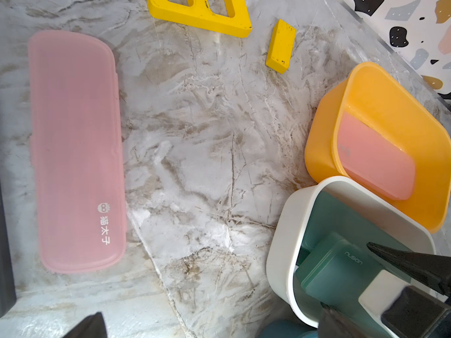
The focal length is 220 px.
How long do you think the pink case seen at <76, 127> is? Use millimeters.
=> 217 mm or so.
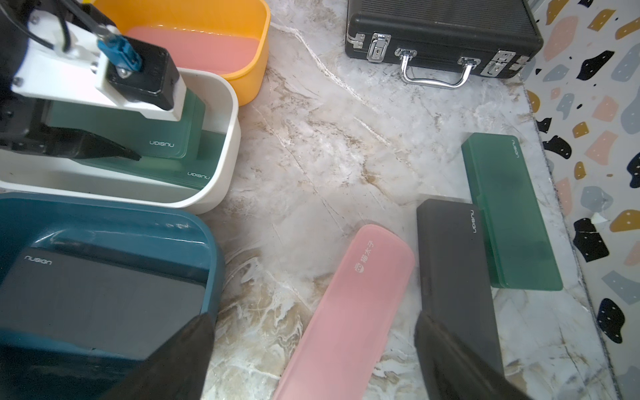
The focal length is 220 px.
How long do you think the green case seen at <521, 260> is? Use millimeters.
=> 194 mm or so.
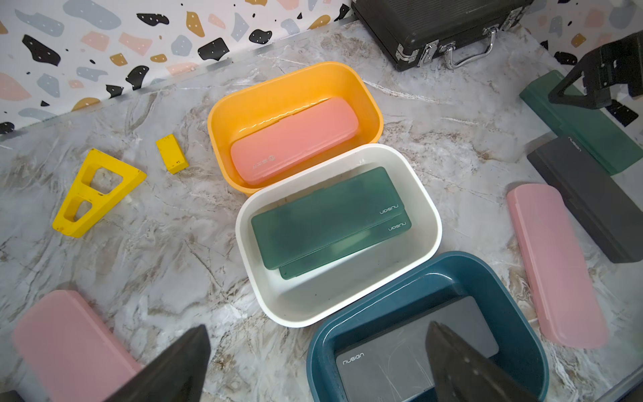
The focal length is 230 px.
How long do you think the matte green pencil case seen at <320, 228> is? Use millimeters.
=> 193 mm or so.
